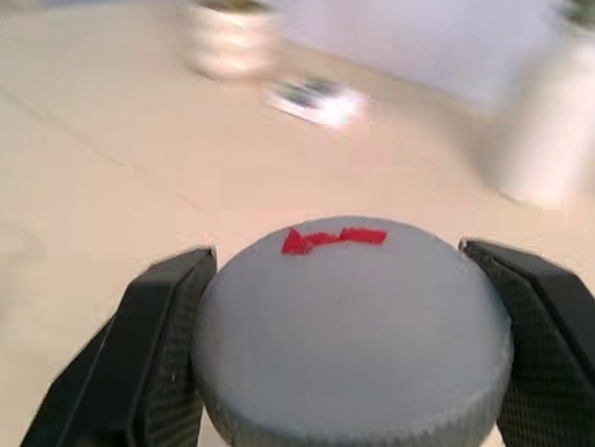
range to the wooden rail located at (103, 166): Wooden rail not visible
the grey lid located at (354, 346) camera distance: 2.8 inches
